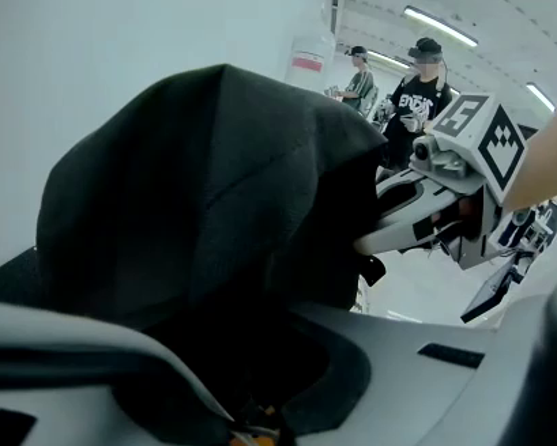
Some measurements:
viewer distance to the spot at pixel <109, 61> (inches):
7
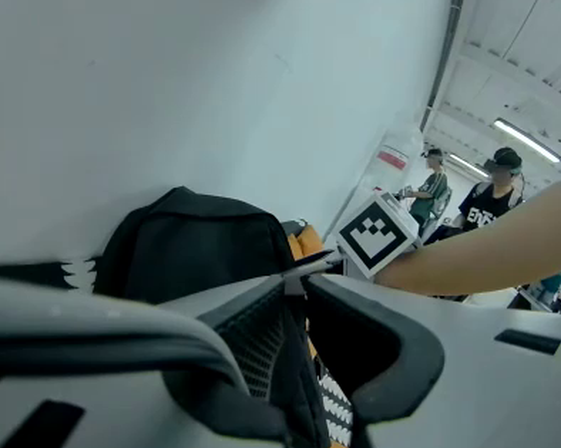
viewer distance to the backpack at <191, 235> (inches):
11
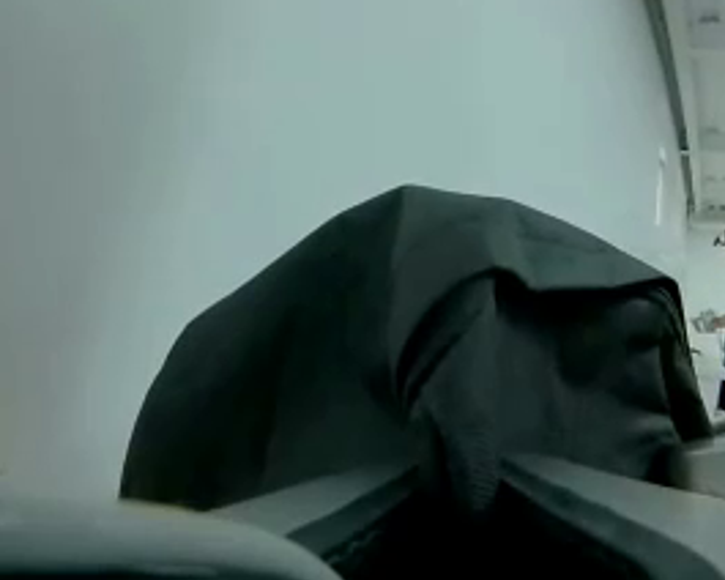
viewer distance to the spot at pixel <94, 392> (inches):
11
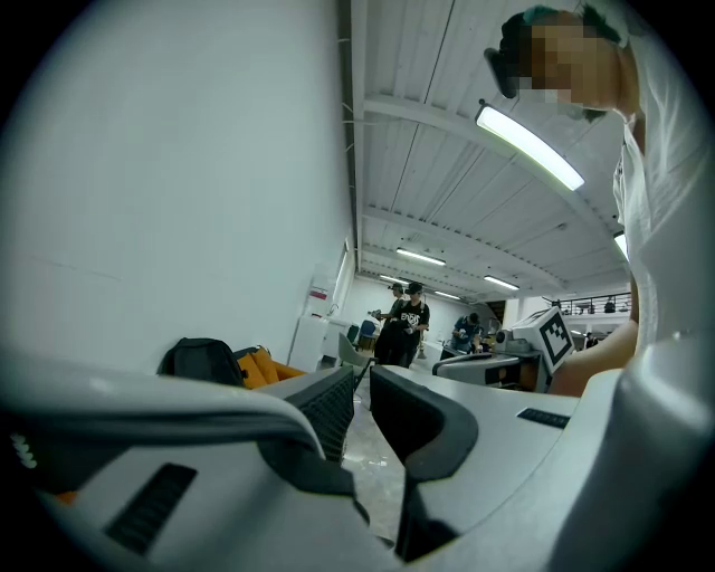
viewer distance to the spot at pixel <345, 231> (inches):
115
